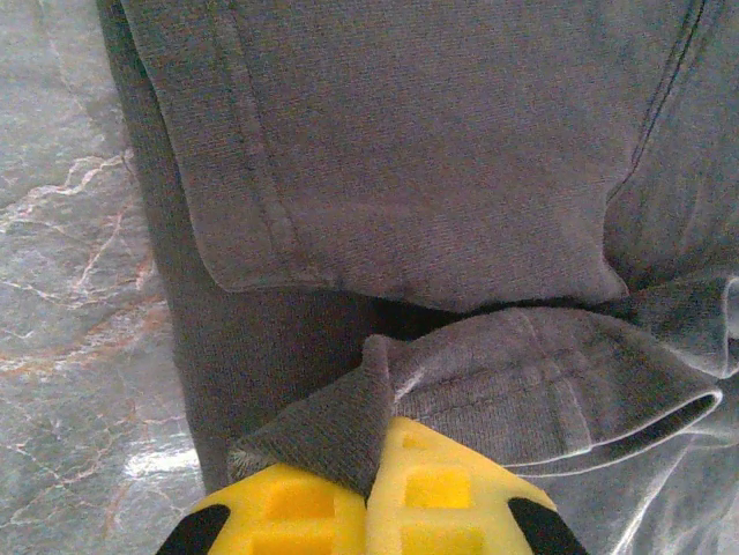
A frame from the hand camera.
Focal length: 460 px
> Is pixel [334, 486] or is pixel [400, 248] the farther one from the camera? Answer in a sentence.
Comparing pixel [400, 248] and pixel [334, 486], the more distant object is pixel [400, 248].
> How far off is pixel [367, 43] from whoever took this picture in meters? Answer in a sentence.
Looking through the camera, pixel [367, 43] is about 0.117m away.
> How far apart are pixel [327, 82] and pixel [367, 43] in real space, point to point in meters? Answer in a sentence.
Taking depth into account, pixel [327, 82] and pixel [367, 43] are 0.015m apart.
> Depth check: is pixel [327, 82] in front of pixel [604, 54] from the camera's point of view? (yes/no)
yes
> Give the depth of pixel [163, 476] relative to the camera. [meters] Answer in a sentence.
Along the camera's viewing axis, pixel [163, 476] is 0.136m out.
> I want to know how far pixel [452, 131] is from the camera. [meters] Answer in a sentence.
Pixel [452, 131] is at a depth of 0.131m.
